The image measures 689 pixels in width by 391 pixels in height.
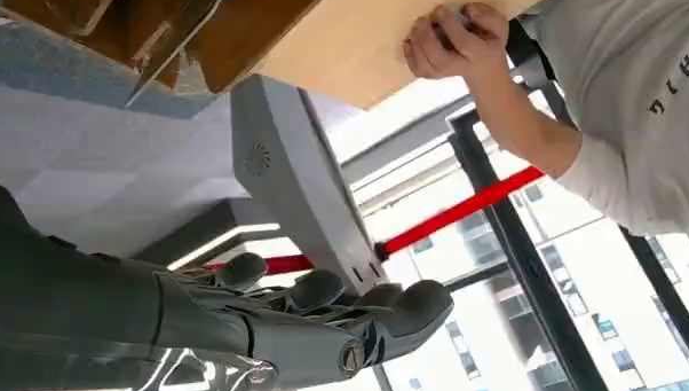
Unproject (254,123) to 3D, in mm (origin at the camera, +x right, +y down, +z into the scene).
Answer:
(-268, -214, 1448)

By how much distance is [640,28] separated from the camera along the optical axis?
2.593ft

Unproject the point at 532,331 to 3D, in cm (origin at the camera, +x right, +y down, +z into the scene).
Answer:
(132.0, 95.7, 360.6)

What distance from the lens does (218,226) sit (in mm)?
3385

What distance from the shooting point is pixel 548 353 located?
11.687 ft

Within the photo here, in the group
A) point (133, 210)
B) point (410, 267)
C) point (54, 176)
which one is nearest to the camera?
point (54, 176)

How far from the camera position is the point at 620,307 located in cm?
319.6

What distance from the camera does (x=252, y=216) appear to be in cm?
349.5

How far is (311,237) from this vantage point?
135.4 cm

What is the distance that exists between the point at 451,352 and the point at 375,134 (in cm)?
177.8

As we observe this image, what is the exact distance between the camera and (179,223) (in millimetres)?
3400

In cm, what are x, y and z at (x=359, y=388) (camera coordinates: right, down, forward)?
(10.6, 141.3, 372.4)

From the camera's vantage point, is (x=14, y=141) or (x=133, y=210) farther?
(x=133, y=210)

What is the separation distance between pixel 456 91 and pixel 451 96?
0.232 feet

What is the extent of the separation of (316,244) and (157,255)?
2.650 m

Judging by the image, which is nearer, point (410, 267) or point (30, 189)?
point (30, 189)

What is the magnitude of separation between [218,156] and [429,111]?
5.021ft

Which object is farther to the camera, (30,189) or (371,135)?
(371,135)

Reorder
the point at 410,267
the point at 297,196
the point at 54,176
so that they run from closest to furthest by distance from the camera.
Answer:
the point at 297,196 → the point at 54,176 → the point at 410,267

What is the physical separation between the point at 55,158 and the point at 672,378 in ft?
11.576

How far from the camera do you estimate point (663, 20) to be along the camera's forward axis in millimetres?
767

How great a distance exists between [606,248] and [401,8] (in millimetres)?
3222

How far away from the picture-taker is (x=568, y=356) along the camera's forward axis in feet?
10.705
